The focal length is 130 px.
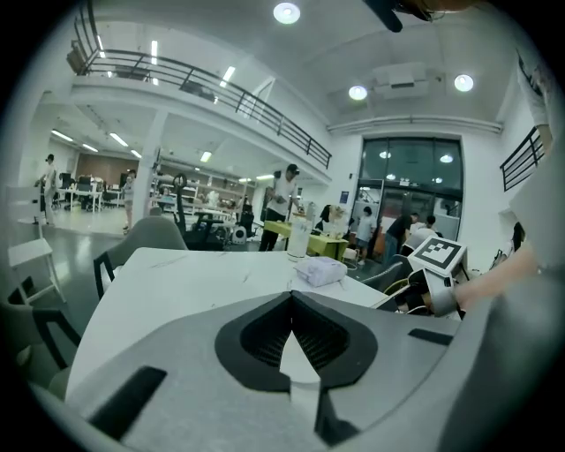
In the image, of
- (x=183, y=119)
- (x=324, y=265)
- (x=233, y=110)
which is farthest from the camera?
(x=233, y=110)

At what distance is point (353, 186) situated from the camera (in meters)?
4.784

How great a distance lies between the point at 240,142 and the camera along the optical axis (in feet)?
9.980

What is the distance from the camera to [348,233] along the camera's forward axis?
183.20 inches

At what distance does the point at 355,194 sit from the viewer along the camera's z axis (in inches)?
192.38

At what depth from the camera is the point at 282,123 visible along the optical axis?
3494mm

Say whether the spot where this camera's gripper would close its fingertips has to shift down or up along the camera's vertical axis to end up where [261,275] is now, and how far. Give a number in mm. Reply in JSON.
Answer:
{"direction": "down", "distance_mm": 104}

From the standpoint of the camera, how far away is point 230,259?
456 mm

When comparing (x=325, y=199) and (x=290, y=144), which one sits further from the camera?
(x=325, y=199)

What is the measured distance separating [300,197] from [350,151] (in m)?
3.126

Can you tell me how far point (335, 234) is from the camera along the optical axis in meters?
1.699

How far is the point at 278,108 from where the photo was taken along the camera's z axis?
11.050ft

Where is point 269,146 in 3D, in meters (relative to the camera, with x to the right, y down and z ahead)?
(-0.462, -2.156, 3.253)

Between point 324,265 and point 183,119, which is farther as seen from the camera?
point 183,119

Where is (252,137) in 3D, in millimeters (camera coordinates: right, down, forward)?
(-852, -2181, 2858)

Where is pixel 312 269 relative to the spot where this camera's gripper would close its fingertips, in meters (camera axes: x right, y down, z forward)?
(0.074, 0.083, 0.295)

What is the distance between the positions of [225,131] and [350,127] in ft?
15.958

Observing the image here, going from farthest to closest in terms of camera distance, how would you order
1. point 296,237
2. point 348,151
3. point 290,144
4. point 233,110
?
point 348,151 → point 290,144 → point 233,110 → point 296,237

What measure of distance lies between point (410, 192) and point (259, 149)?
16.486 ft

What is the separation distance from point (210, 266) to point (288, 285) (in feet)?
0.813

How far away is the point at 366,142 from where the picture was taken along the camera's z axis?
4612 millimetres

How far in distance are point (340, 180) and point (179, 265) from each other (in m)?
5.847

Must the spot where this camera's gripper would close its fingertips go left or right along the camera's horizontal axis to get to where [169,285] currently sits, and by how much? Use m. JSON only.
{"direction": "left", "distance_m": 0.275}

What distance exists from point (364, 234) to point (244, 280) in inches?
169.54

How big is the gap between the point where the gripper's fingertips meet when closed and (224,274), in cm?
32.5

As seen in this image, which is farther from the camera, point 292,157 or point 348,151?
point 348,151

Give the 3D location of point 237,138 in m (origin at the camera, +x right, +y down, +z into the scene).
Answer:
(-1.160, -2.093, 2.726)
